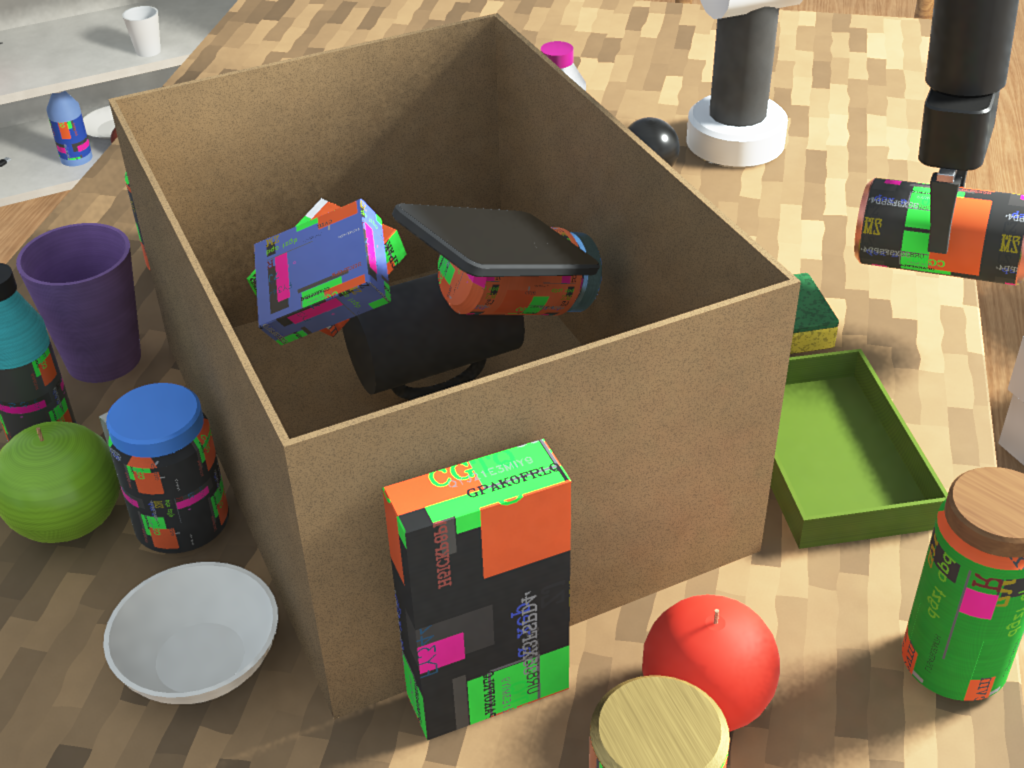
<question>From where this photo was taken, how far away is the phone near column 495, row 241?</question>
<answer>Roughly 78.3 cm.</answer>
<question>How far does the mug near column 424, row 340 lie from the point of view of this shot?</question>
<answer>Its depth is about 89.7 cm.</answer>
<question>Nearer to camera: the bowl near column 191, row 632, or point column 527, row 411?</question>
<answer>The closer one is point column 527, row 411.</answer>
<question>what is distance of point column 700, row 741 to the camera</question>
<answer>The camera is 60.6 cm from point column 700, row 741.</answer>
